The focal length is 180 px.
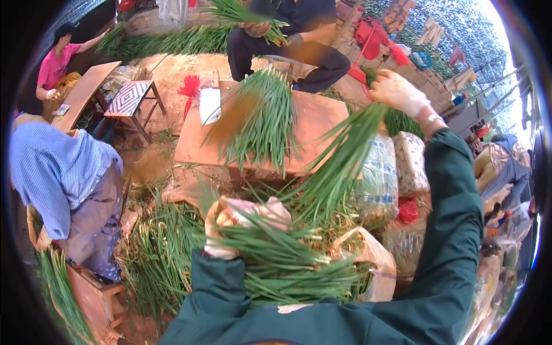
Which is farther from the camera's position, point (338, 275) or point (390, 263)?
point (390, 263)

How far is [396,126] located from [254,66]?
4.602 feet

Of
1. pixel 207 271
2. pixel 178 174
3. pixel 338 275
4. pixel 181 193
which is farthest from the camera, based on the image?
pixel 178 174

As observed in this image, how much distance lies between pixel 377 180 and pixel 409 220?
1.948 ft

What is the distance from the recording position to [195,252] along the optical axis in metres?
0.317

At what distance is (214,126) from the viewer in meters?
0.565

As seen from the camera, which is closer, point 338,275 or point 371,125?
point 371,125

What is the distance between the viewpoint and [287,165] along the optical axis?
57.3cm

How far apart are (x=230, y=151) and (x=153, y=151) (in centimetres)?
68.0

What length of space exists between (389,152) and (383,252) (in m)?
0.681

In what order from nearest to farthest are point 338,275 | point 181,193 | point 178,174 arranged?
point 338,275 → point 181,193 → point 178,174

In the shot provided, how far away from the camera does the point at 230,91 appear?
0.612 metres

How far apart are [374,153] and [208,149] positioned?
34.67 inches

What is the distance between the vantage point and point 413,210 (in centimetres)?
106.3

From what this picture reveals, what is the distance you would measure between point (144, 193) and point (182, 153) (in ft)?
1.695

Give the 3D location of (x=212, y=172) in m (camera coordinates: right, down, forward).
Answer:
(-0.361, 0.004, 0.925)

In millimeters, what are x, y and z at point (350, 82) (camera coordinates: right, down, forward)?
(718, -883, 1480)

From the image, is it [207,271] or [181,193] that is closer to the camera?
[207,271]

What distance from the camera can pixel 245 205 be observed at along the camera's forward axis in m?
0.442

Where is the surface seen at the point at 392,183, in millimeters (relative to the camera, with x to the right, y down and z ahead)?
(686, 70, 894)

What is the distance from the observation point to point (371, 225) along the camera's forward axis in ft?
2.770

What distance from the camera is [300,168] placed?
1.906ft

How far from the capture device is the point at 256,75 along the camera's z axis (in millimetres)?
646
